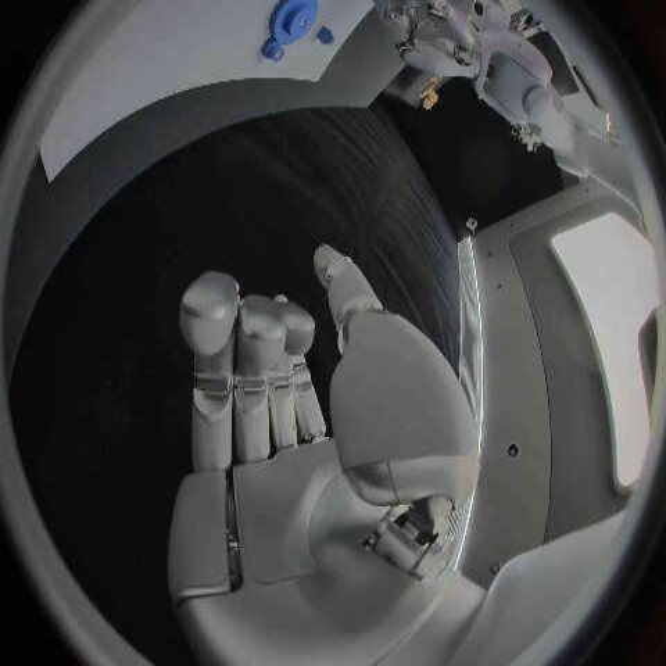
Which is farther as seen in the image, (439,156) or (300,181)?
(439,156)

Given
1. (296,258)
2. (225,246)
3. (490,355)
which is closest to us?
(225,246)

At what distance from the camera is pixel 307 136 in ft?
2.79

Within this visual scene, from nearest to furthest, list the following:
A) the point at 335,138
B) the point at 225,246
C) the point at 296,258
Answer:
the point at 225,246 < the point at 296,258 < the point at 335,138

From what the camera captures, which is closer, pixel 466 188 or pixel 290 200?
pixel 290 200

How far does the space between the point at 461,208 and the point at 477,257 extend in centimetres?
61.9

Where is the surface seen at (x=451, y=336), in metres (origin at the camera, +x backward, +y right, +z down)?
(-1.730, 1.316, 0.037)

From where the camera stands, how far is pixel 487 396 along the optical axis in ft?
4.86

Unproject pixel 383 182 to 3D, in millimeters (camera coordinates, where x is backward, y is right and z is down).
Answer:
(-1248, 439, -935)

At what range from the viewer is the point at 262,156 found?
2.239ft

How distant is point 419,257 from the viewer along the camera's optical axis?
56.56 inches

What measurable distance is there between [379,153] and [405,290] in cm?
100.1

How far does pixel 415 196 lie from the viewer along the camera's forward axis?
5.236 ft

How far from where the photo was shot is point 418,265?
140.1 centimetres

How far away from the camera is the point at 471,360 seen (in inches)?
69.43

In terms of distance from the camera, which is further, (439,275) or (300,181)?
(439,275)

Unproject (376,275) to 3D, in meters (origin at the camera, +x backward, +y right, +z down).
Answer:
(-1.049, 0.288, -0.264)

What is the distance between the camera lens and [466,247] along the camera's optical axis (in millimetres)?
2288

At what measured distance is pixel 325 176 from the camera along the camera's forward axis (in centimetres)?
89.6

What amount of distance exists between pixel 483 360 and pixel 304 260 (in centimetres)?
210.1

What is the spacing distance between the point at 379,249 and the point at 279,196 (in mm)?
654

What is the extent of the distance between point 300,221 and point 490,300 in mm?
2348

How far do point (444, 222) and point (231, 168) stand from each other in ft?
8.59
